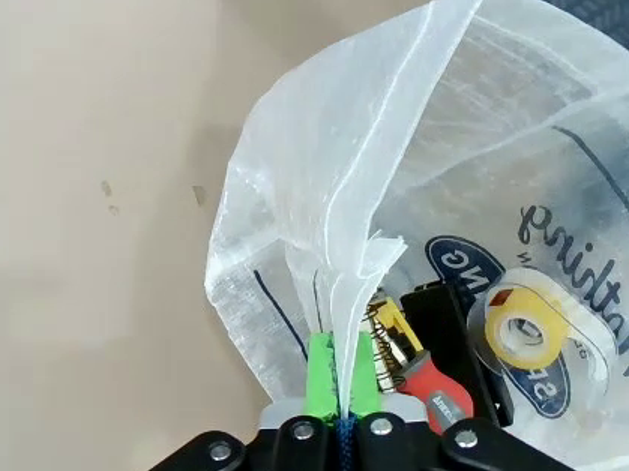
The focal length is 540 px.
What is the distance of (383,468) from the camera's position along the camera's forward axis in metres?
0.093

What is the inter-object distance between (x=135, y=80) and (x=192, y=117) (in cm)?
4.8

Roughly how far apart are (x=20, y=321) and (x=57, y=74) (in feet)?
0.529

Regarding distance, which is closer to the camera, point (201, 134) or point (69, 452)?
point (69, 452)

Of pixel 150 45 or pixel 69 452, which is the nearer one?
pixel 69 452

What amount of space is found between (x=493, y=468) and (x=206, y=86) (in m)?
0.322

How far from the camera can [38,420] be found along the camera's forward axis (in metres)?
0.294

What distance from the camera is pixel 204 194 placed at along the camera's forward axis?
0.349 meters

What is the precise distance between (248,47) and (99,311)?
0.206 metres

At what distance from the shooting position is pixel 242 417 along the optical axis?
1.094 ft

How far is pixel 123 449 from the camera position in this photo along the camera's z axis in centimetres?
30.8

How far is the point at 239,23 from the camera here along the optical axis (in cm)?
37.1

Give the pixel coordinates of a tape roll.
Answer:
(527,333)

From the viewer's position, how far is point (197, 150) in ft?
1.150

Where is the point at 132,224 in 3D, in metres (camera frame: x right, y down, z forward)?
(-0.115, -0.007, 0.331)

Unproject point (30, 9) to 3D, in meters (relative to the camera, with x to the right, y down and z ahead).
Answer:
(-0.203, -0.157, 0.325)

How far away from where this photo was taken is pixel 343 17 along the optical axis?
398 millimetres

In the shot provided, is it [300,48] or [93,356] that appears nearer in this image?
[93,356]
